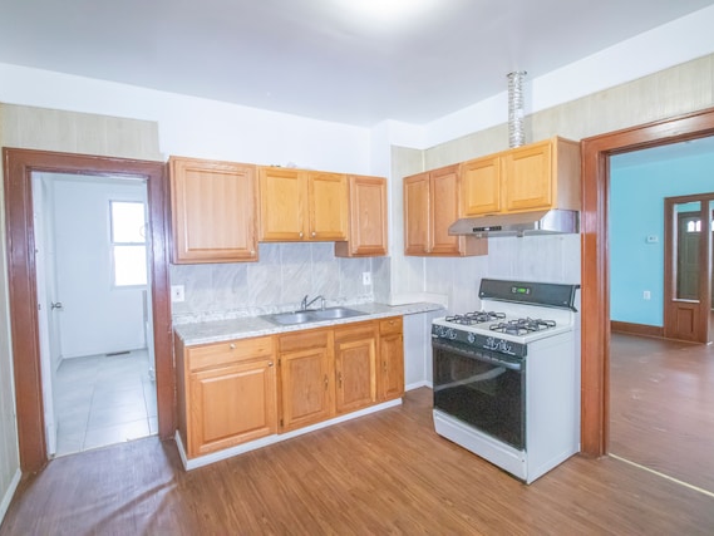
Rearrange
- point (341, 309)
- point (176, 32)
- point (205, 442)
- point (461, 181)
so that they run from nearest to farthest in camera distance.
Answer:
point (176, 32) < point (205, 442) < point (461, 181) < point (341, 309)

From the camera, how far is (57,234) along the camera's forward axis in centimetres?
512

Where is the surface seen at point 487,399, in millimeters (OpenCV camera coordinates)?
(875, 884, 2506)

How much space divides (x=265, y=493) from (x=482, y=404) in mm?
1507

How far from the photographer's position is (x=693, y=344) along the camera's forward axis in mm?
5202

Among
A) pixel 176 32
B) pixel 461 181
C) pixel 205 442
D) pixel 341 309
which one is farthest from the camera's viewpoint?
pixel 341 309

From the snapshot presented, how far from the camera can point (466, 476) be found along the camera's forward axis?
241 cm

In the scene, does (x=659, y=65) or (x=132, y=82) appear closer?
(x=659, y=65)

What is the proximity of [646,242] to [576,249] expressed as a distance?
4331 millimetres

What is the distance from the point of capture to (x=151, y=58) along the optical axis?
7.96 ft

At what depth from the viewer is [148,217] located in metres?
2.89

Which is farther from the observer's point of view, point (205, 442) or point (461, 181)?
point (461, 181)

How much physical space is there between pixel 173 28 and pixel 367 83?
52.7 inches

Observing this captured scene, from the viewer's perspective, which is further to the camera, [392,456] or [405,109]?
[405,109]

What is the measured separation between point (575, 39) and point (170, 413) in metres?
3.90

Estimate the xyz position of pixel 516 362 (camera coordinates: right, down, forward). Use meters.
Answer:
(0.98, 0.58, 2.29)

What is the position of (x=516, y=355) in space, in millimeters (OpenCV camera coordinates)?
(976, 538, 2289)

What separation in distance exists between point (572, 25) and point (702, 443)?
2.98 metres

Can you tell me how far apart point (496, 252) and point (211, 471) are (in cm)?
274

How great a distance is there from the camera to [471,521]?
201cm

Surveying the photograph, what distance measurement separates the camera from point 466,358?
2.62 meters

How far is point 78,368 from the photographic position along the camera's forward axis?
4846 mm

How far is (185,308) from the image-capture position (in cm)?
299
